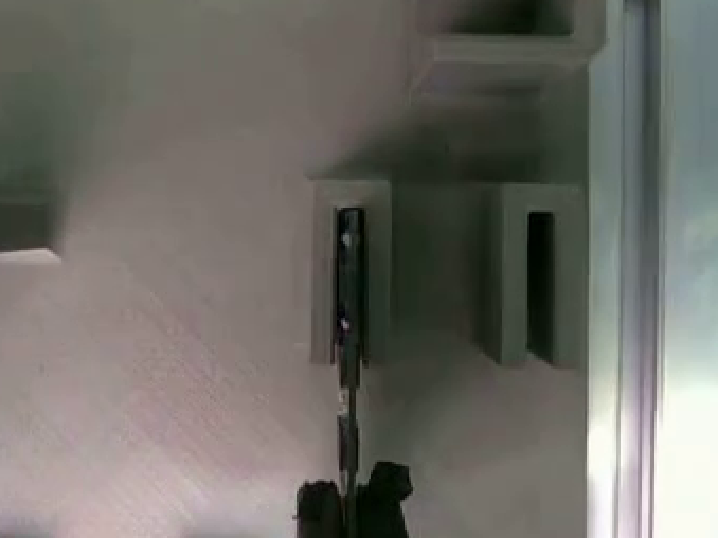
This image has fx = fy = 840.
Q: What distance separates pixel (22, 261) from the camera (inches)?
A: 7.2 inches.
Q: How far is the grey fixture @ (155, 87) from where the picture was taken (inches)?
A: 7.2 inches.
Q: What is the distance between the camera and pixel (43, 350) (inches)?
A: 7.3 inches.
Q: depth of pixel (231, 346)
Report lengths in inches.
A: 7.3 inches.
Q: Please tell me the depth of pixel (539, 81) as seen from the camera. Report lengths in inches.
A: 6.6 inches.
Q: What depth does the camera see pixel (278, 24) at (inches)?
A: 7.2 inches.
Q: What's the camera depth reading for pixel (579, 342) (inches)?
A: 6.5 inches.
